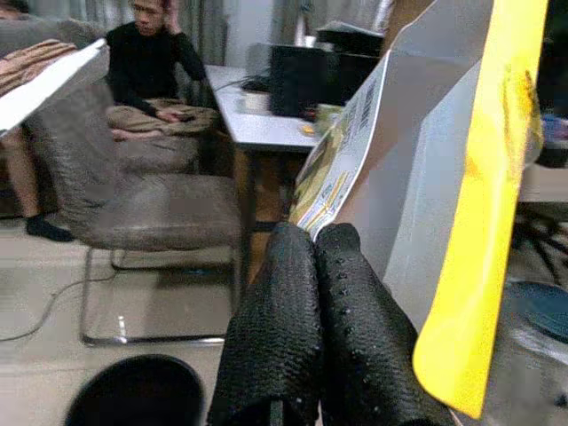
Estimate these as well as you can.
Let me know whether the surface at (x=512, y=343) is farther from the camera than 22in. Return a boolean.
true
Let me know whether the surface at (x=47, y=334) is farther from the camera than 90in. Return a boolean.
false
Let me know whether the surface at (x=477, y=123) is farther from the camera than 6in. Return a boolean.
false
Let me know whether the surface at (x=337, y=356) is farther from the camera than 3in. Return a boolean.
false
